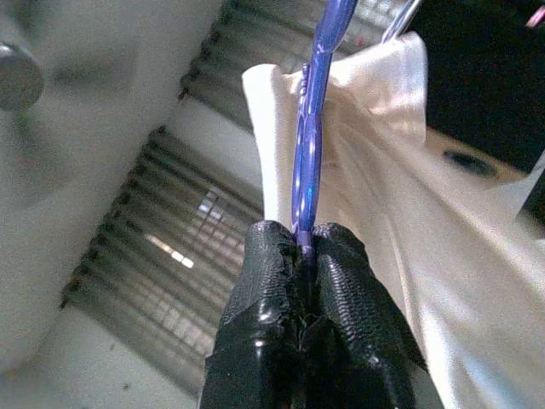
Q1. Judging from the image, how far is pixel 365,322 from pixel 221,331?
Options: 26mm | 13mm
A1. 26mm

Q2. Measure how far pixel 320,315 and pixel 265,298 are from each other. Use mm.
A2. 11mm

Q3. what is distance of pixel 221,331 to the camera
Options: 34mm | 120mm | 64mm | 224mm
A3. 64mm

